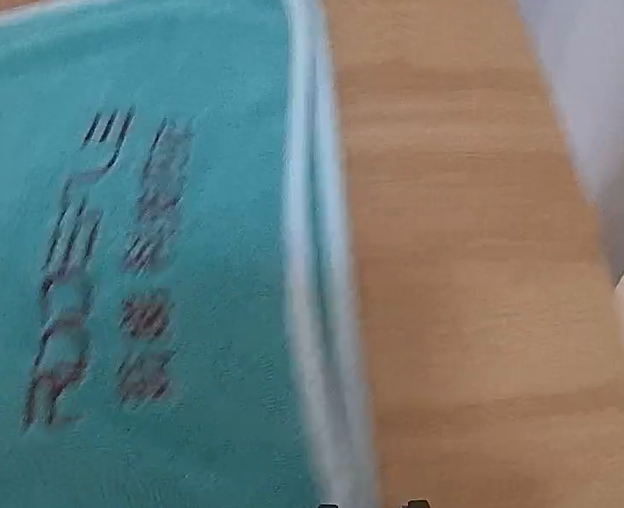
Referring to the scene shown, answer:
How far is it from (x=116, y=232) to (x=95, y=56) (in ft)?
0.327

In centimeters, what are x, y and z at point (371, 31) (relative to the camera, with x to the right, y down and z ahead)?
(2.4, -9.8, 27.1)

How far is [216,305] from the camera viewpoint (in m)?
0.190

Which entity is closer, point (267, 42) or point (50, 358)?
point (50, 358)

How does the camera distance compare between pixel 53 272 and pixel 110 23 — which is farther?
pixel 110 23

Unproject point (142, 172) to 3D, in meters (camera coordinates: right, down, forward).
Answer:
(-0.060, -0.030, 0.222)

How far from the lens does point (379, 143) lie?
0.231 meters

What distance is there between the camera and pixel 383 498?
0.158 meters

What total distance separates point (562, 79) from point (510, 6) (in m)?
0.253

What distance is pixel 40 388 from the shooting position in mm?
177

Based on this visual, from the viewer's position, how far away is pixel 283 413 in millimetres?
170

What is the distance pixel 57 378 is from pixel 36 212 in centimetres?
6.6

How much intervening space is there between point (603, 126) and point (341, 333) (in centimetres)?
47.0

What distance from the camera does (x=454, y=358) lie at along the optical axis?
0.597 feet

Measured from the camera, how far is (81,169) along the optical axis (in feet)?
0.736

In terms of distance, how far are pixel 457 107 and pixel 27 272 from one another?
16.7 cm

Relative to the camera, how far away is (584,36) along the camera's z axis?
0.466 meters

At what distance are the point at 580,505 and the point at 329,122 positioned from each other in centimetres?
15.1

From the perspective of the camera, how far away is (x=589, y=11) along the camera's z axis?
0.447 m

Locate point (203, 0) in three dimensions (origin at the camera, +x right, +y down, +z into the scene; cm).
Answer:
(-5.1, -11.6, 27.6)

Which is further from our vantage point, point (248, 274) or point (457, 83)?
point (457, 83)
